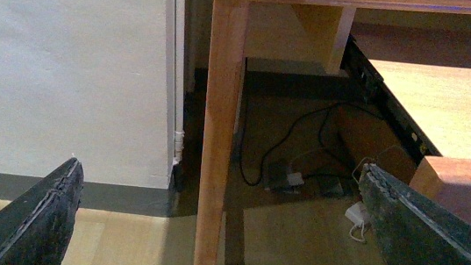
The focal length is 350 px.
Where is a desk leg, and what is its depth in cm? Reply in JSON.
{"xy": [230, 12], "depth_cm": 36.7}
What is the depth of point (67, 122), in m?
0.85
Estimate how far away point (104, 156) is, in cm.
90.1
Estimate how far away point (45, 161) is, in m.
0.93
